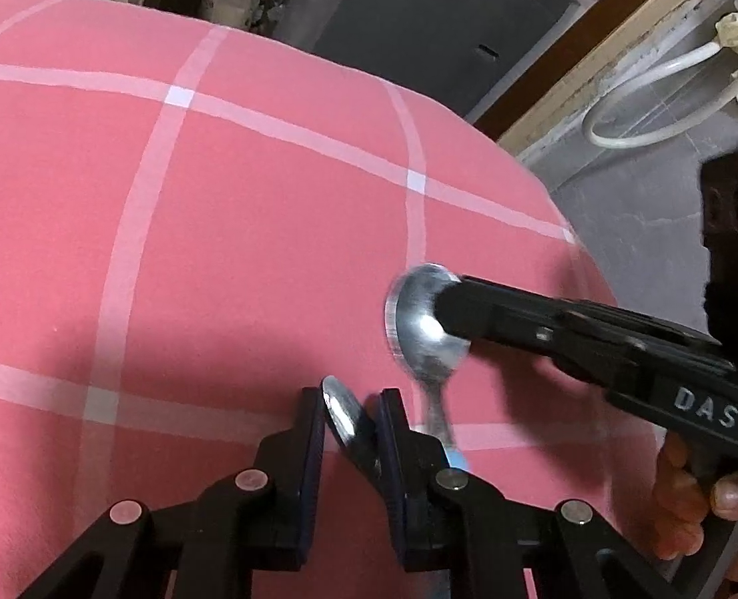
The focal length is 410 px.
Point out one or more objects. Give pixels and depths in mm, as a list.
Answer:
- metal spoon [346, 417]: 115 mm
- counter [89, 207]: 98 mm

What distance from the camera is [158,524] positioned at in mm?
64

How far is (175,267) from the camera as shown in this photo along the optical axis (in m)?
0.108

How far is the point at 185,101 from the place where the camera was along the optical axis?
0.123 m

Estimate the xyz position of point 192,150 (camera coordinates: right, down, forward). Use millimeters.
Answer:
(-57, -49, 120)

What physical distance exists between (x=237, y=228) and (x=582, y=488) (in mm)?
173

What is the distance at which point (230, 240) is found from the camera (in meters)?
0.118

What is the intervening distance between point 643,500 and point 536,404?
0.101 m

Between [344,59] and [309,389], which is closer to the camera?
[309,389]

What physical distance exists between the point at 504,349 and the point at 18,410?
0.167 meters

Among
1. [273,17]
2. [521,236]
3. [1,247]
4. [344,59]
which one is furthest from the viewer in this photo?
[273,17]

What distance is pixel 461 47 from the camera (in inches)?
33.31

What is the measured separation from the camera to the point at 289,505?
0.072 m

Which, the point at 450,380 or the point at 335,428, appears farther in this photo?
the point at 450,380

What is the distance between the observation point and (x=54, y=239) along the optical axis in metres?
0.091

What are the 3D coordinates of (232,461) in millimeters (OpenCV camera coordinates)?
(-36, 43, 100)

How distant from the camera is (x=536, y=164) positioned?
70.4 centimetres

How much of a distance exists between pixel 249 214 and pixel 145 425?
7.1 cm
